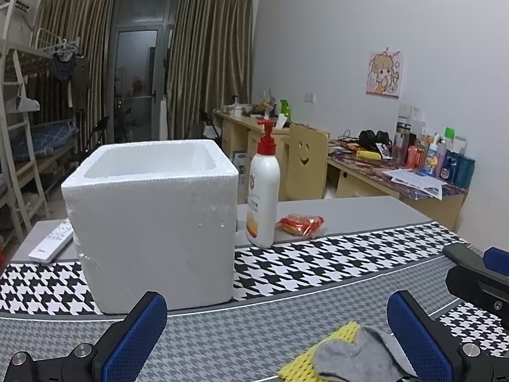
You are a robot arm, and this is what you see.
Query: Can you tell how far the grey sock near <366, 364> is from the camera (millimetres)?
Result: The camera is 220 millimetres from the grey sock near <366, 364>.
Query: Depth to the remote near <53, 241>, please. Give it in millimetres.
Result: Roughly 325 millimetres from the viewpoint.
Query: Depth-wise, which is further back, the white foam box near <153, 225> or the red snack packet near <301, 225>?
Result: The red snack packet, I'd say.
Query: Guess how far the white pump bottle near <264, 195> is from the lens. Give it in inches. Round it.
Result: Roughly 15 inches from the viewpoint.
